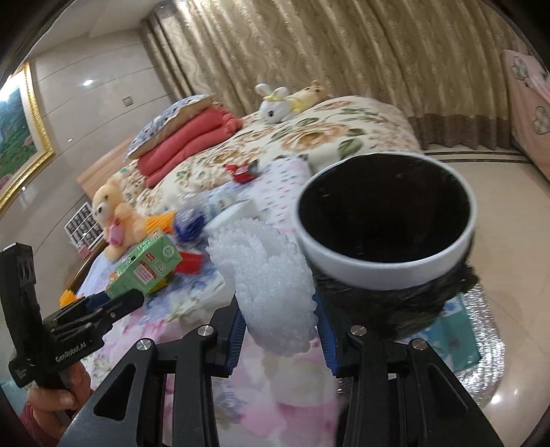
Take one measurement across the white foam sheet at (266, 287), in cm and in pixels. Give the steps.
True span ~ 3.8 cm
Opposite edges: (238, 302), (308, 266)
Span in the image = sqrt((308 - 238)**2 + (302 - 266)**2) = 79 px
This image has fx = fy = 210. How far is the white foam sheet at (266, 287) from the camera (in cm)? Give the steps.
Depth = focal length * true span / span in the image = 210 * 3.8 / 79 = 10.1 cm
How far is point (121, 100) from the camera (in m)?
1.12
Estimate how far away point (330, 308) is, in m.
0.09
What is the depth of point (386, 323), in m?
0.14
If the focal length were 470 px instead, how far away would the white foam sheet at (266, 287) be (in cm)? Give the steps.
Depth = focal length * true span / span in the image = 470 * 3.8 / 79 = 22.6 cm
